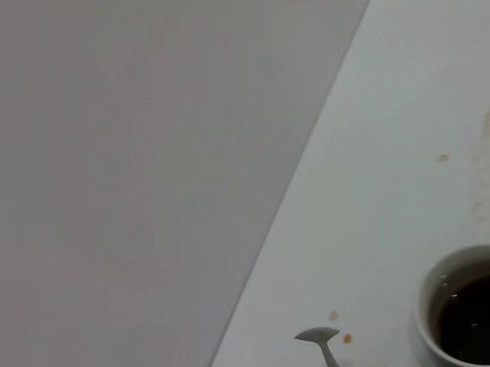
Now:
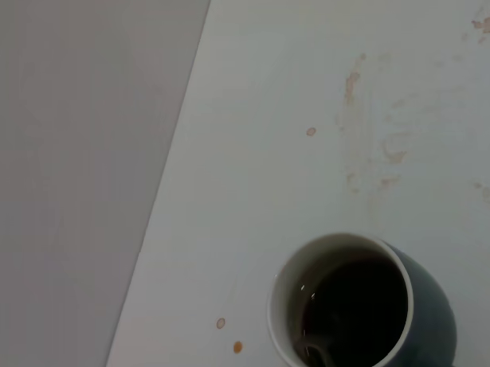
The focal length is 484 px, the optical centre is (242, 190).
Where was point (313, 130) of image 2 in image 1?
[446, 156]
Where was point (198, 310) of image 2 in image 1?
[315, 300]
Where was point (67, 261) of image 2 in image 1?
[212, 237]
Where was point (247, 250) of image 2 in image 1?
[367, 255]
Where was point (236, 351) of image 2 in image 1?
[345, 342]
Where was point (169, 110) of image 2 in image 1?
[307, 121]
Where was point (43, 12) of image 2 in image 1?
[226, 30]
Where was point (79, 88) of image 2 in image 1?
[242, 95]
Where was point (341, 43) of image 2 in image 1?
[484, 80]
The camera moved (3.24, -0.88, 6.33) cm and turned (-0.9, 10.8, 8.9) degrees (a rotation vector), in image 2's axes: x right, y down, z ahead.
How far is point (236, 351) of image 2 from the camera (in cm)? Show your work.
In image 1: (345, 342)
Lens distortion: small
Corrected for the turn = (345, 342) rotated by (0.9, -10.8, -8.9) degrees = (273, 320)
Parallax in x = 273 - 236 = 37 px
Pixels from centre = 273 - 242 = 31 px
Depth = (focal length * move right - pixels from centre * move ahead) / parallax = (484 * 3.24 - 31 * 6.33) / 37 = (1568.16 - 196.23) / 37 = 1371.93 / 37 = 37.1 cm
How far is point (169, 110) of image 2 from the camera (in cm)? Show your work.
In image 1: (307, 121)
Lens distortion: small
Corrected for the turn = (307, 121) rotated by (0.9, -10.8, -8.9) degrees = (204, 111)
Parallax in x = 204 - 169 = 35 px
Pixels from centre = 204 - 242 = -38 px
Depth = (focal length * move right - pixels from centre * move ahead) / parallax = (484 * 3.24 - (-38) * 6.33) / 35 = (1568.16 - (-240.54)) / 35 = 1808.7 / 35 = 51.7 cm
